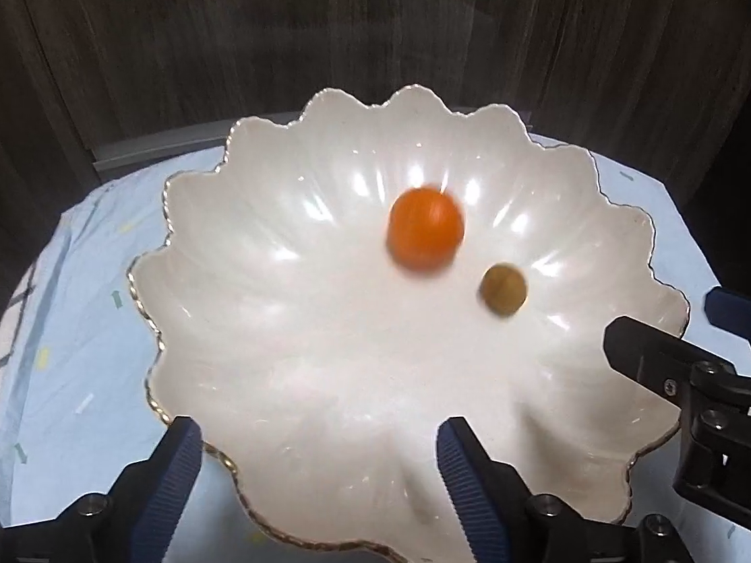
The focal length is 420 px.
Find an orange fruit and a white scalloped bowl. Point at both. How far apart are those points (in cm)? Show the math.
Orange fruit: at (426, 227), depth ~ 21.4 cm
White scalloped bowl: at (321, 364), depth ~ 21.7 cm
Difference in the image plane ~ 9.2 cm
Depth difference = 21.7 - 21.4 = 0.3 cm
Straight-line distance = sqrt(difference in the image plane**2 + depth difference**2) = sqrt(9.2**2 + 0.3**2) = 9.2 cm
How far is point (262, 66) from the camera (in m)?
0.385
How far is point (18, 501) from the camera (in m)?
0.172
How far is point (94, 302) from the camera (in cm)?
24.5
